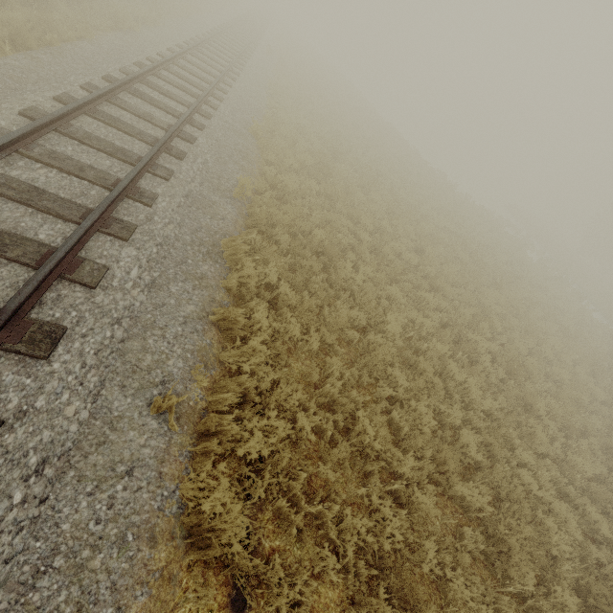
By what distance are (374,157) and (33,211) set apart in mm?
16943

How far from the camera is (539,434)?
287 inches

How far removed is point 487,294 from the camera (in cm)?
1202

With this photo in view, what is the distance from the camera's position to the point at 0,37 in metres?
7.27

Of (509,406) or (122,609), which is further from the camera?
(509,406)

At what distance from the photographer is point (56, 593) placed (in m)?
2.35

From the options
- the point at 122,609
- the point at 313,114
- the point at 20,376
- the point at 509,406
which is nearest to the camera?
the point at 122,609

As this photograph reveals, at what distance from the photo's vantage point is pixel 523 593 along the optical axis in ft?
15.9

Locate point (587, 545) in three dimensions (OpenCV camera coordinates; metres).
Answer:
(5.47, 4.65, 5.97)

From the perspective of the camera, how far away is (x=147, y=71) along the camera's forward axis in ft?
28.7

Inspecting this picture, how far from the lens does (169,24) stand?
1471 centimetres

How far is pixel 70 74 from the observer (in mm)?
7191

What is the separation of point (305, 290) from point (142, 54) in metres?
9.91

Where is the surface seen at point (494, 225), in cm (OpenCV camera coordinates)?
(1489, -640, 2425)

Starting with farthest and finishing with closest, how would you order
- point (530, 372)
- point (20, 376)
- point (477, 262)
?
point (477, 262), point (530, 372), point (20, 376)

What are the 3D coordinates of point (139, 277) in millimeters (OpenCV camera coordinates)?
(-2428, -424, 4453)

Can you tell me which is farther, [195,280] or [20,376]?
[195,280]

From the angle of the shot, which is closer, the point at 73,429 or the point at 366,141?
the point at 73,429

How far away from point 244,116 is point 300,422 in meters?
11.5

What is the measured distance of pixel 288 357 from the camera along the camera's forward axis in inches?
226

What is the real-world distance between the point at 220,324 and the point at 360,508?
349cm
